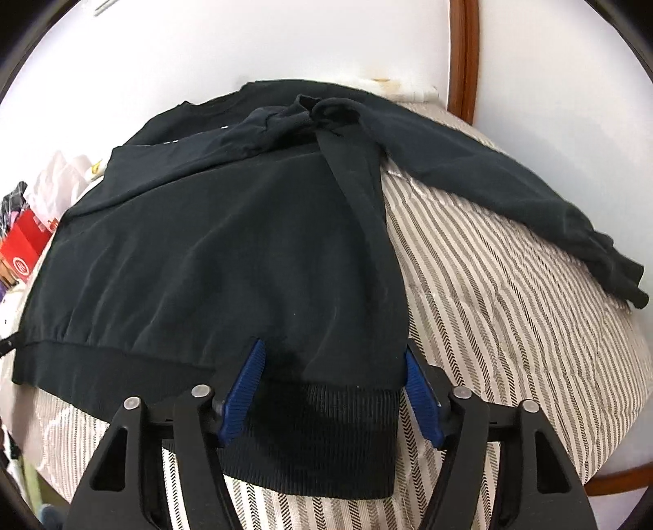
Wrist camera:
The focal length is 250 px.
Input: is the spot at pixel (235, 472) closer than 4.3 centimetres to the camera
Answer yes or no.
Output: no
Input: Now determine: the sweatshirt at pixel (212, 253) or the spot at pixel (481, 376), which is farther from the camera?
Output: the sweatshirt at pixel (212, 253)
